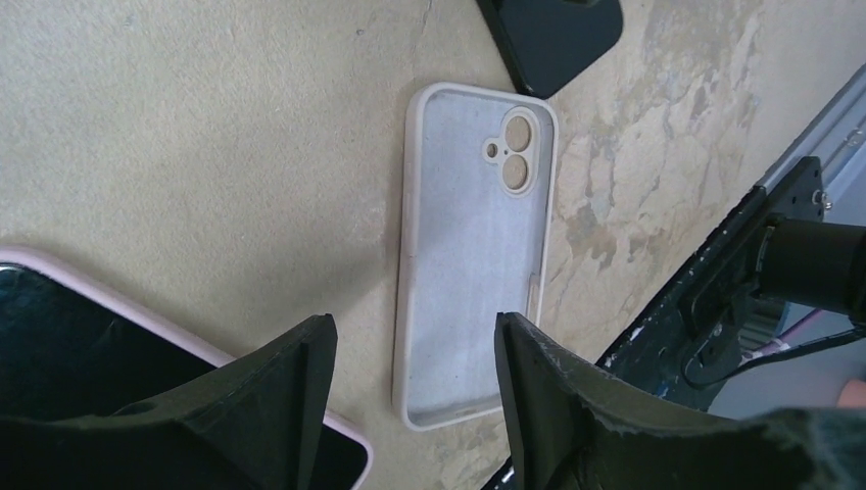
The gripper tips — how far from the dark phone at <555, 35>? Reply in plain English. Distance from the fingertips to the dark phone at <555, 35>: 14.6 cm.
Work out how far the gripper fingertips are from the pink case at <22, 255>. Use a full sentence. The Euclidean distance from the gripper fingertips to the pink case at <22, 255> is 11.1 cm.
